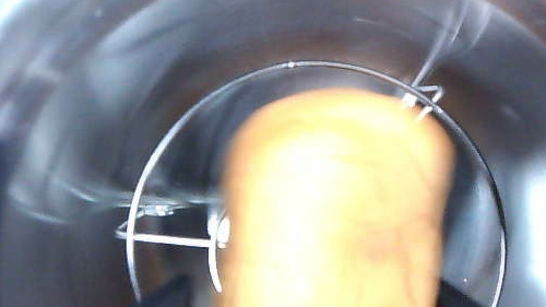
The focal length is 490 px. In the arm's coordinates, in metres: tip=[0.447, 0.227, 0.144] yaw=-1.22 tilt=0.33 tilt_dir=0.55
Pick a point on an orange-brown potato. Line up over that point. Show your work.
Orange-brown potato: at (329, 260)
Spot straight below the gripper: (308, 289)
Gap right in the image ~ 0.005 m
Gap up in the image ~ 0.014 m
Image right, in the arm's axes = (cos(yaw), sin(yaw)) = (cos(-1.22), sin(-1.22)) = (0.344, -0.939)
Image up, in the arm's axes = (-sin(yaw), cos(yaw)) = (0.939, 0.344)
Move = gap right * image right + gap up * image up = 0.005 * (0.344, -0.939) + 0.014 * (0.939, 0.344) = (0.015, 0.000) m
Goal = tip + move = (0.447, 0.227) + (0.015, 0.000) = (0.462, 0.227) m
Length of the move = sqrt(0.015**2 + 0.000**2) = 0.015 m
Lined up already (within 0.02 m)? 0.015 < 0.02, so yes
